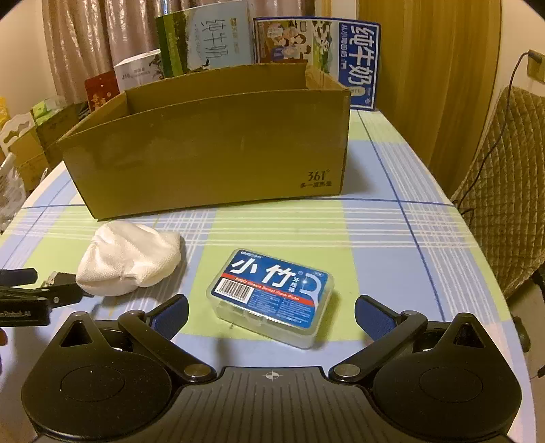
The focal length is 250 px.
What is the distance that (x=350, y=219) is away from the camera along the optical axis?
10.76 inches

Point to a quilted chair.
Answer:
(503, 190)

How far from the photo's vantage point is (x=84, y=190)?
0.260 m

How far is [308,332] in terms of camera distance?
156 mm

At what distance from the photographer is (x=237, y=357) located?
172mm

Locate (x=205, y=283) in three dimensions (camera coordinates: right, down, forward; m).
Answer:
(-0.060, 0.043, 0.224)

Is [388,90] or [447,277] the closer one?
[447,277]

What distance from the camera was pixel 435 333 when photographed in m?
0.076

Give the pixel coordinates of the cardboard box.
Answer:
(211,150)

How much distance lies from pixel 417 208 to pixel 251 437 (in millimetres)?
317

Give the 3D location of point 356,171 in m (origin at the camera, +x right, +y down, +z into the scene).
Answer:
(0.120, -0.092, 0.342)

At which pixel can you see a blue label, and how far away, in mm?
(270, 295), 174 mm

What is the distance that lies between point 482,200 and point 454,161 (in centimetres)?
20.3

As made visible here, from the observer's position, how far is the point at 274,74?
367 mm

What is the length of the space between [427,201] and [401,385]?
309 millimetres

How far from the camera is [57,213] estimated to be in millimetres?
323

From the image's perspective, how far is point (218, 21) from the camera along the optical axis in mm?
381

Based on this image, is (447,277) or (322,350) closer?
(322,350)

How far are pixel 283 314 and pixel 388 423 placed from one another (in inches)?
5.01

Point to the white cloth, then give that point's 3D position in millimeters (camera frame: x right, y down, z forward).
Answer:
(129, 257), at (-122, 19, 195)

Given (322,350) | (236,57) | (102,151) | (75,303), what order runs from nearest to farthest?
1. (322,350)
2. (75,303)
3. (102,151)
4. (236,57)
